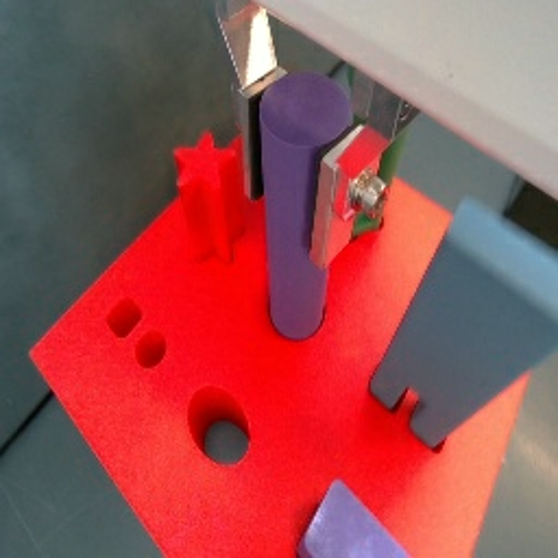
what is distance of point (105, 371) to the camera
Use mm. -> 190
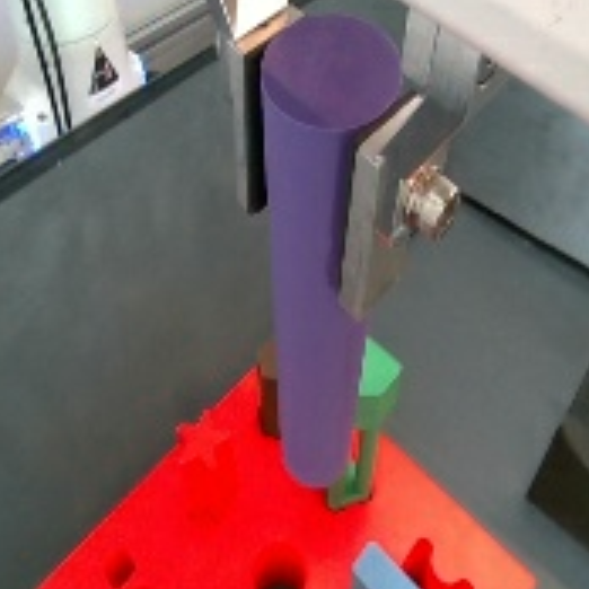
what is distance of the red board @ (214, 563) to the camera
Use mm. -> 337
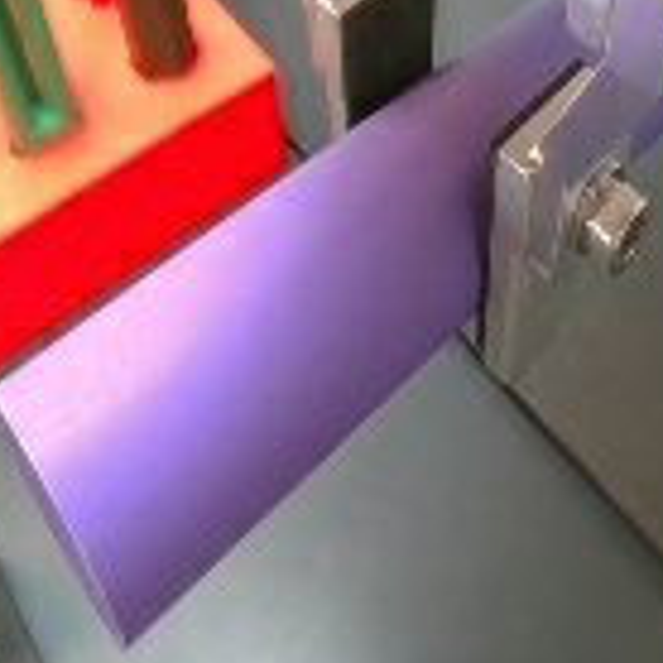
what is distance of the board @ (16, 213) to the camera
Use mm. -> 356
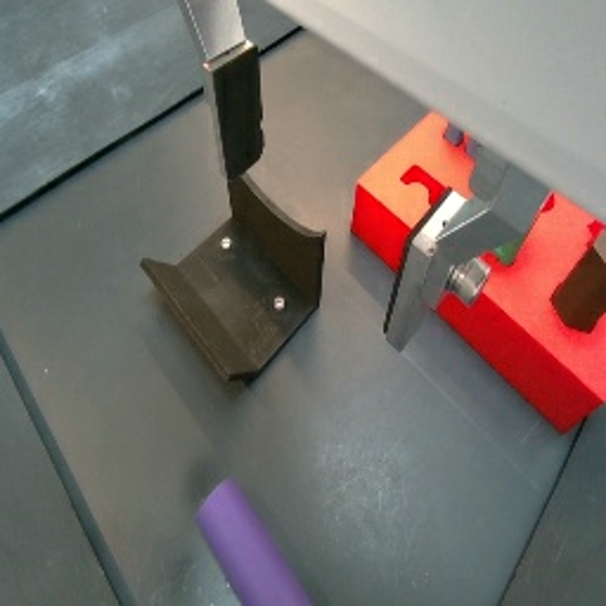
what is distance of point (427, 356) to the camera
Use mm. -> 321
